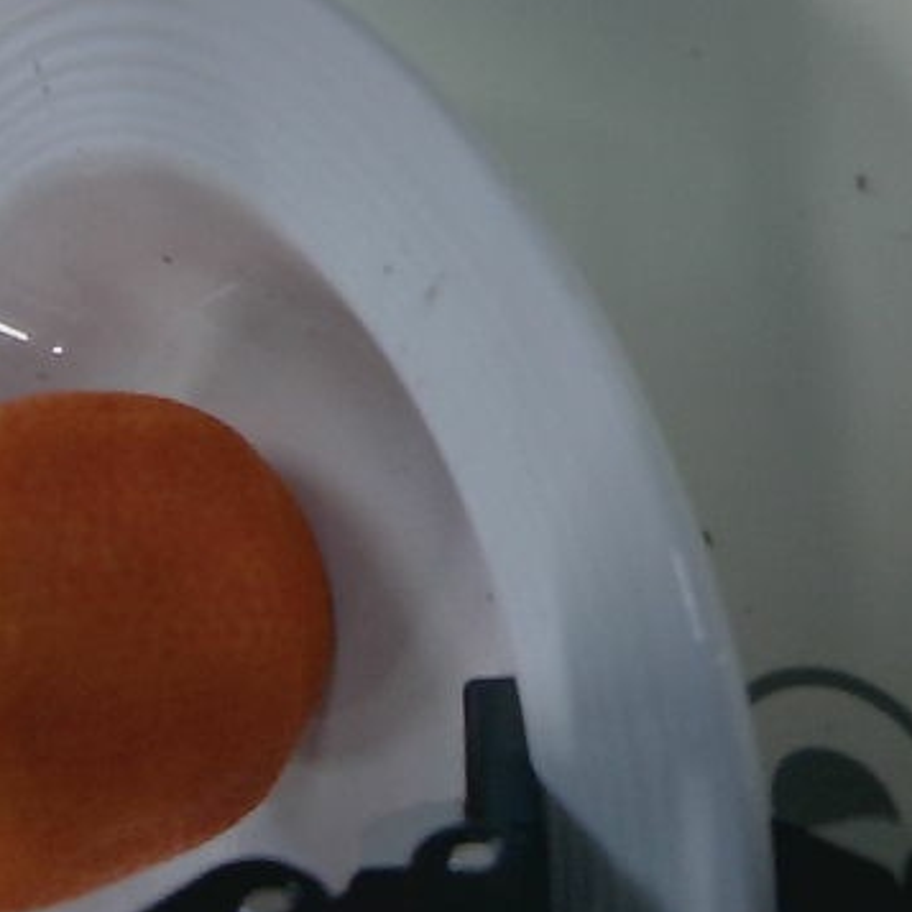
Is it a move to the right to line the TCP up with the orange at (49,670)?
Nope

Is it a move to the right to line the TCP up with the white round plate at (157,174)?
Nope

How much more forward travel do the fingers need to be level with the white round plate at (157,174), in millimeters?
12 mm forward.

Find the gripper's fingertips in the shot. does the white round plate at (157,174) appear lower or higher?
Higher.

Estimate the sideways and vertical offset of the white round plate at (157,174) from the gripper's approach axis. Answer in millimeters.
53 mm left; 79 mm up.

